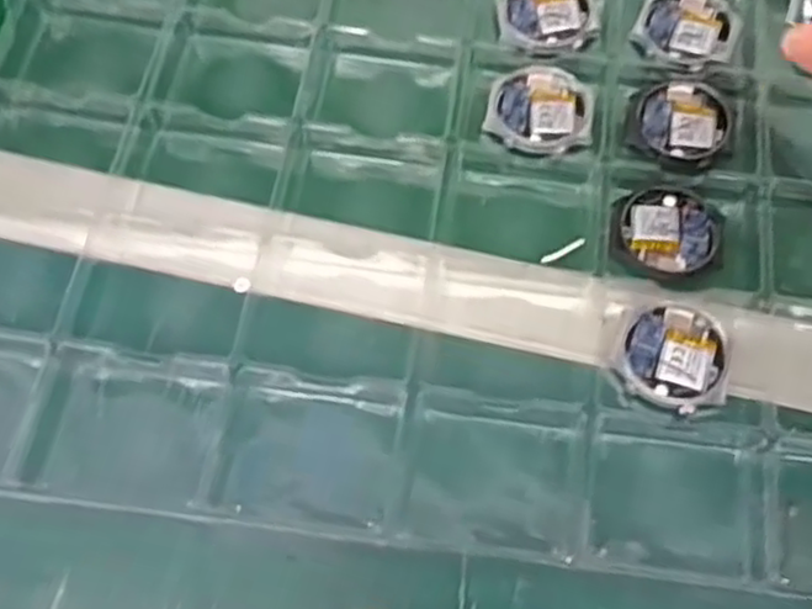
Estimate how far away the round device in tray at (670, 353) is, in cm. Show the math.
Edge pixels: (612, 360), (727, 360)
Real size ≈ 4.9 cm
Apparent size = 727 - 612 = 115 px
Focal length ≈ 830 px
Depth = focal length × real size / apparent size = 830 × 4.9 / 115 = 35.4 cm
